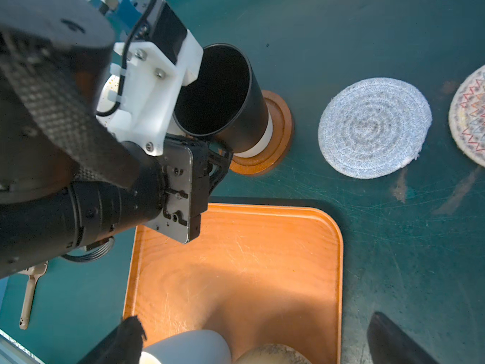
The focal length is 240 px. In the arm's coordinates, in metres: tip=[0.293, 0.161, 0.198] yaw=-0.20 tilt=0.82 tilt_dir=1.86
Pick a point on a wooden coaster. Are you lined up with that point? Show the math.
Wooden coaster: pixel (258, 165)
Spot straight below the gripper: (325, 280)
Offset right in the picture ≈ -0.072 m
Offset up in the picture ≈ 0.129 m
Picture right, in the arm's axes = (cos(yaw), sin(yaw)) = (cos(-0.20), sin(-0.20)) = (0.980, -0.199)
Picture up, in the arm's axes = (-sin(yaw), cos(yaw)) = (0.199, 0.980)
Move = offset right × picture right + offset up × picture up = -0.072 × (0.980, -0.199) + 0.129 × (0.199, 0.980) = (-0.045, 0.141) m
Target = tip + move = (0.293, 0.161) + (-0.045, 0.141) = (0.248, 0.302) m
Distance to move = √((-0.045)² + 0.141²) = 0.148 m
Lined up (within 0.02 m)? 0.148 ≥ 0.02, so no
